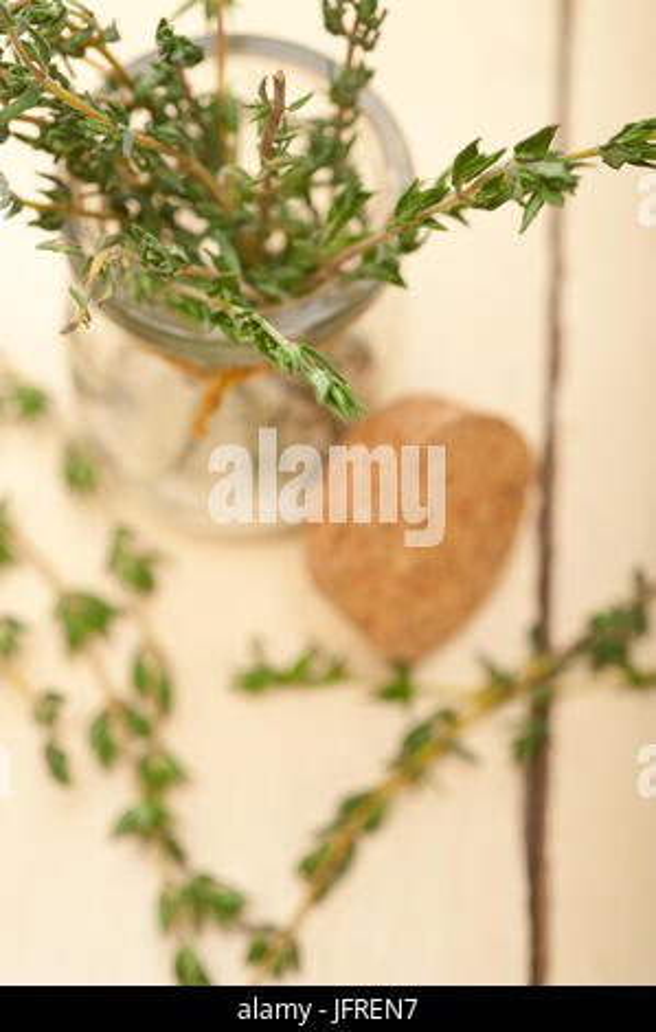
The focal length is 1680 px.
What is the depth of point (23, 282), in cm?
32.7
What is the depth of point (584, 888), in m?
0.317
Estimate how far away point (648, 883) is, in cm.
31.6
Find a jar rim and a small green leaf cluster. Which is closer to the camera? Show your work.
Jar rim: pixel (332, 293), depth ≈ 27.0 cm
Small green leaf cluster: pixel (292, 672), depth ≈ 31.4 cm
Comparison: 27.0 < 31.4
Closer to the camera: jar rim
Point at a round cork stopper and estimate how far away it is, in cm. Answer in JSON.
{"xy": [444, 567], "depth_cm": 31.5}
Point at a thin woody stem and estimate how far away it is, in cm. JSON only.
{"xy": [409, 778], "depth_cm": 31.4}
